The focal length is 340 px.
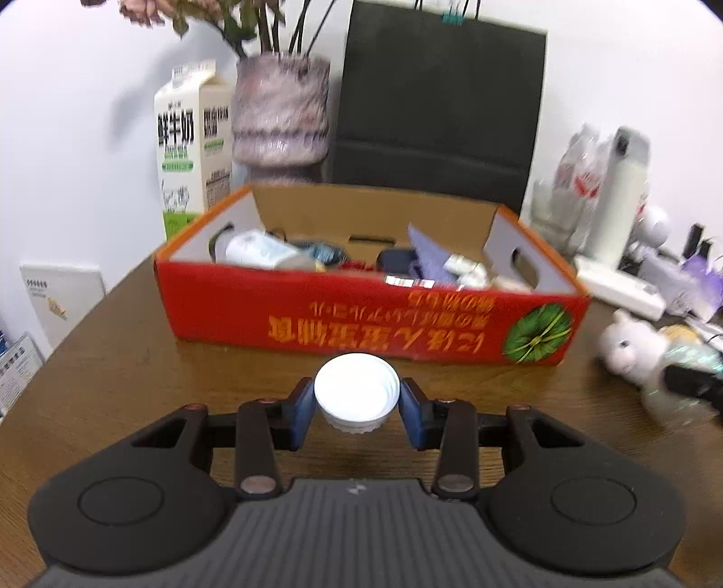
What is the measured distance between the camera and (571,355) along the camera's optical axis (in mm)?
266

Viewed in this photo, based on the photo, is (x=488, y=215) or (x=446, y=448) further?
(x=488, y=215)

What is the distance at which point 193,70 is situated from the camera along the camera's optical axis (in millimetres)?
294

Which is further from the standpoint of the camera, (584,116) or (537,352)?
(584,116)

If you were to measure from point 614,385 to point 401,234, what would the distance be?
309 mm

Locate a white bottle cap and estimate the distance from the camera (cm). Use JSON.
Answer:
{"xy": [357, 391], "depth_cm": 13.2}

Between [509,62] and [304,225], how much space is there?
0.34 m

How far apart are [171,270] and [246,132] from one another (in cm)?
24.9

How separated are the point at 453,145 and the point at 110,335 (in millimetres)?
430

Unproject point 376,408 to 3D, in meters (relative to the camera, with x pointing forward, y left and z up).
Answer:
(0.128, -0.007, -0.041)

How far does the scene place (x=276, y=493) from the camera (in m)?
0.06

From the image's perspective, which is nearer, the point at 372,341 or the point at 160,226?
the point at 372,341

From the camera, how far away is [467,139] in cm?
37.2

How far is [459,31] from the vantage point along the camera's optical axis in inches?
12.03

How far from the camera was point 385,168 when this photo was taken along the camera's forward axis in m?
0.40

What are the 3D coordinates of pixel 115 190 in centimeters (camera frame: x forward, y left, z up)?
(53.1, 49.7, 23.0)

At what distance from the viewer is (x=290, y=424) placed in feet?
0.33

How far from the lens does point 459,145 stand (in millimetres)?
377
